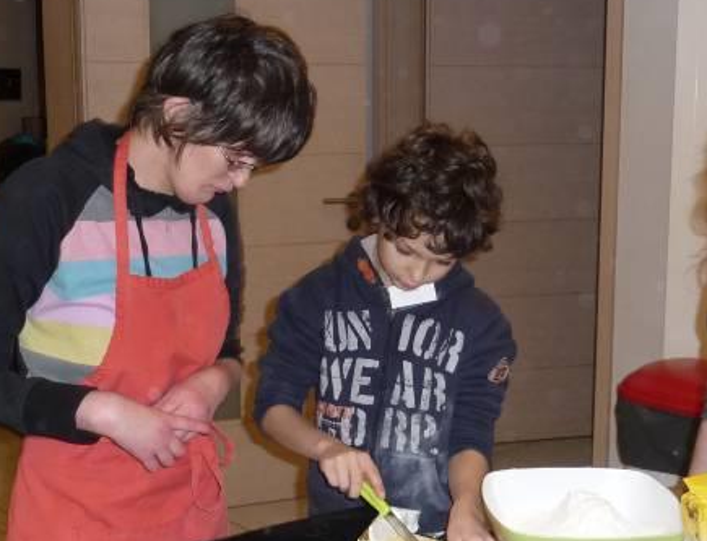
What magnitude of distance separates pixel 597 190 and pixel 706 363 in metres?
1.60

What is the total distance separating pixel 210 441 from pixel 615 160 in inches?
74.5

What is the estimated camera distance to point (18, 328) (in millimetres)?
1469

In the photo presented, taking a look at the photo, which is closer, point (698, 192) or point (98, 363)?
point (98, 363)

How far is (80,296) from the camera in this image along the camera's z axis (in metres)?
1.50

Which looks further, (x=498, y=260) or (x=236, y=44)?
(x=498, y=260)

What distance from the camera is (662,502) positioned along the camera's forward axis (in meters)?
1.30

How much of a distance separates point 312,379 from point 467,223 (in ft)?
1.22

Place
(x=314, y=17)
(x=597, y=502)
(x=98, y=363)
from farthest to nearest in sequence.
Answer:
(x=314, y=17), (x=98, y=363), (x=597, y=502)

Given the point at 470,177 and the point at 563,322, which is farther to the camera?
the point at 563,322

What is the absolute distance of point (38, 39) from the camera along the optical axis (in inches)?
453

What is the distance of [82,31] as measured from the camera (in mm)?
3382

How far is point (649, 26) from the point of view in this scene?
3.06m

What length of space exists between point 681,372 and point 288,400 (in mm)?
1360

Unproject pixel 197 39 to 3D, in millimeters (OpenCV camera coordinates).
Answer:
(-187, -278, 1397)

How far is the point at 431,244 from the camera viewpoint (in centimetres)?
155

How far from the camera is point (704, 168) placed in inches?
115

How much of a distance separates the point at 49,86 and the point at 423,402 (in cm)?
238

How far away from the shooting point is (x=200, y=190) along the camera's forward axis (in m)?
1.46

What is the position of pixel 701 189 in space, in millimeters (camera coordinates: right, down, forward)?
(907, -212, 2942)

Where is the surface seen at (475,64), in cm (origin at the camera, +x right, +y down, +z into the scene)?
(44, -74, 410)

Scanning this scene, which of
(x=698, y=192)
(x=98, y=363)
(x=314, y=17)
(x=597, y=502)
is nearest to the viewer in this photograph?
(x=597, y=502)

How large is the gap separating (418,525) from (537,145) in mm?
2873
